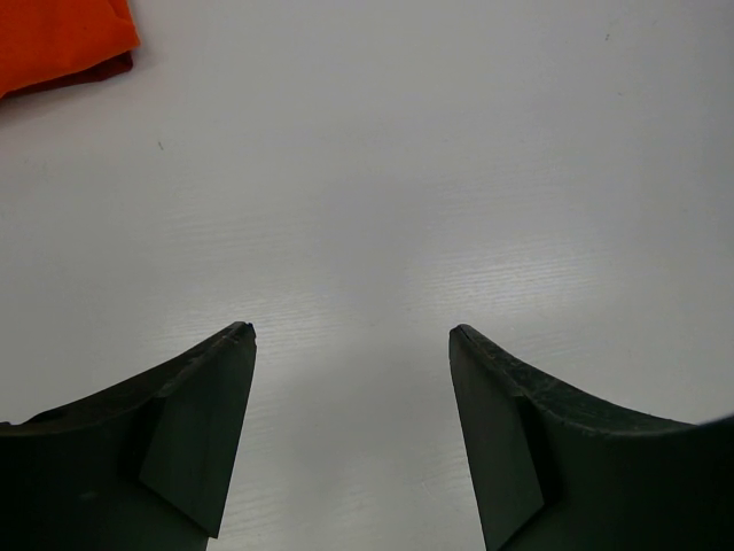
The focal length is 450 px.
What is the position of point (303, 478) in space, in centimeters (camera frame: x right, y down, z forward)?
(-4.5, 13.2, 30.0)

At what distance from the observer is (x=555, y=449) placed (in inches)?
2.57

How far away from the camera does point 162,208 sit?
32.0 centimetres

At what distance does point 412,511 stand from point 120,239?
0.276m

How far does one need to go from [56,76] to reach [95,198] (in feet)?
0.275

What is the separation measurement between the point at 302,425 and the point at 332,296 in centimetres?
9.0

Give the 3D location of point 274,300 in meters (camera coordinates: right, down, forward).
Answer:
(-0.067, 0.013, 0.317)

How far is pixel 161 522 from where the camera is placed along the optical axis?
0.083 meters

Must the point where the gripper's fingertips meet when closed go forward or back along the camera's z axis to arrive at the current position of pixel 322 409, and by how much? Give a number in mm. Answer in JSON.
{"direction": "forward", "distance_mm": 159}

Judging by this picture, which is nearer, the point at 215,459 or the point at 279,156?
the point at 215,459

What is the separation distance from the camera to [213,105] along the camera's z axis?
334mm

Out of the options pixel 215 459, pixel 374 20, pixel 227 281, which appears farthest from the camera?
pixel 374 20

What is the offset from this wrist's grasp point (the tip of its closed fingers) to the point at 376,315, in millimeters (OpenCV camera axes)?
(10, 7, 171)

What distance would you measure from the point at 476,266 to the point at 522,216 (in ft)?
0.178

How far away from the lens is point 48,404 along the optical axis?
0.295 metres

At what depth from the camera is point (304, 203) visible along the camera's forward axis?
32.8 cm

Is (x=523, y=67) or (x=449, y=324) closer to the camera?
(x=449, y=324)

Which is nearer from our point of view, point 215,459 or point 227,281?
point 215,459

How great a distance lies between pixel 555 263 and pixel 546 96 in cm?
13.5

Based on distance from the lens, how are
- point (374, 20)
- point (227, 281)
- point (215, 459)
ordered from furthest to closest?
point (374, 20), point (227, 281), point (215, 459)

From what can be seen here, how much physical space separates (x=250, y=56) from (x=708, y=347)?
41.2 centimetres

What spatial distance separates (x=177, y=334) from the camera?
30.8 centimetres

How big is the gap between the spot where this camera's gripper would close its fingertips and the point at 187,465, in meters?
0.068

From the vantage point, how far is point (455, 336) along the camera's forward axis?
13.7cm

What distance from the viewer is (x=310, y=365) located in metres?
0.312

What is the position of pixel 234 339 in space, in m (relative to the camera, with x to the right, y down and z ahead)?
(-0.039, 0.016, 0.127)

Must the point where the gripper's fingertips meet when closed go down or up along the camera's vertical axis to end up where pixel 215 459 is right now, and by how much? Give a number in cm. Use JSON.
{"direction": "down", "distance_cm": 2.8}
